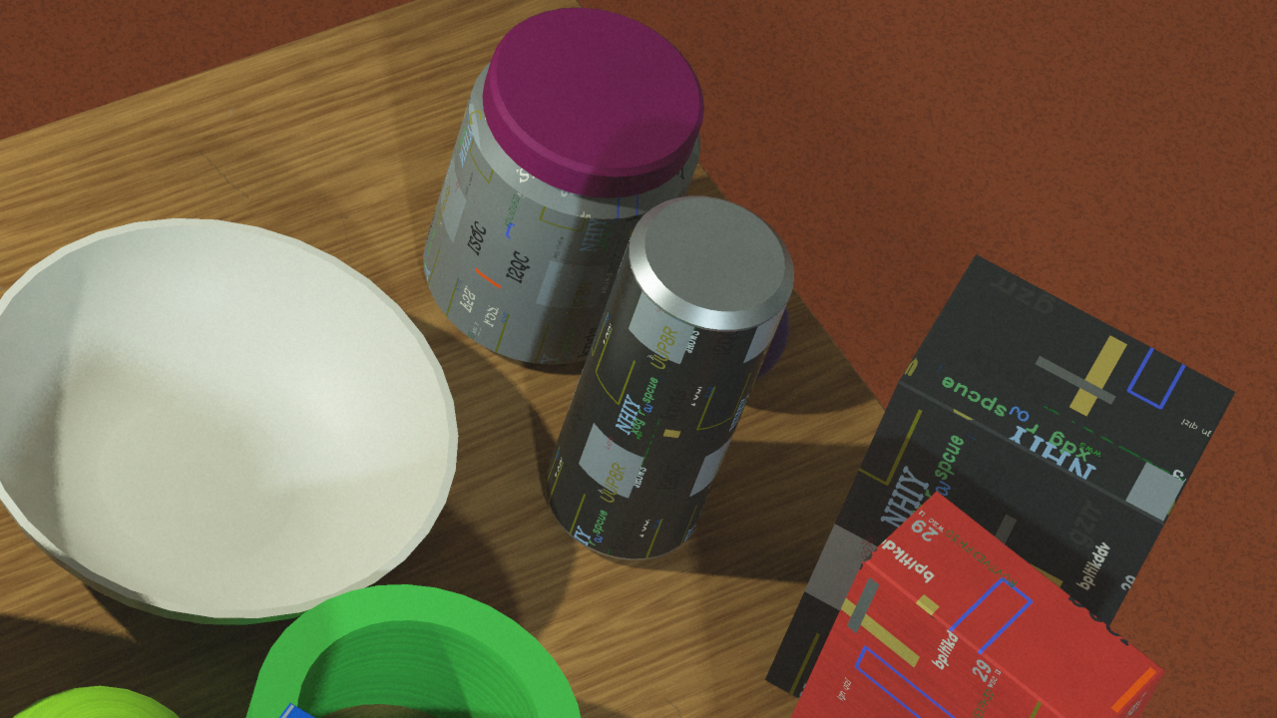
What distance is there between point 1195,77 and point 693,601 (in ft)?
4.33

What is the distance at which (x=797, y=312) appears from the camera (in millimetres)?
1648

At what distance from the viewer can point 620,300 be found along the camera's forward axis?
1485mm

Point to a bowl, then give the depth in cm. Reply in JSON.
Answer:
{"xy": [217, 421], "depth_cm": 155.9}

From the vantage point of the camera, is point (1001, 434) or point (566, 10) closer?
point (1001, 434)

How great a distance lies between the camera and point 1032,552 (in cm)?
144.8

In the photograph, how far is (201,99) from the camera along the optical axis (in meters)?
1.65

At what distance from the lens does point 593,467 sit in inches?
60.39

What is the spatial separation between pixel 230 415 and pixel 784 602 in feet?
0.63

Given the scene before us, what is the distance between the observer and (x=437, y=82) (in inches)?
65.94

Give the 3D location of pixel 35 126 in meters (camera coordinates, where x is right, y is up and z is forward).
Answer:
(-0.330, 0.128, 2.600)

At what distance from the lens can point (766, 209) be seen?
268.3 cm

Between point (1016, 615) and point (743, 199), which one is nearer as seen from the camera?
point (1016, 615)

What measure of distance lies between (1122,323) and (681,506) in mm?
1179

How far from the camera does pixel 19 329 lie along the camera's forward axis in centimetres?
152.9

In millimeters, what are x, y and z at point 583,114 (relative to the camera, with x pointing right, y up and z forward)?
(-18, 79, 1540)

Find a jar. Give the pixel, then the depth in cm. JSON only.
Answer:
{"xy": [559, 179], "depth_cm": 153.2}

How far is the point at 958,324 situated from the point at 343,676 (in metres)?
0.22

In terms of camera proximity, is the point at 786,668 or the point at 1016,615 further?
the point at 786,668
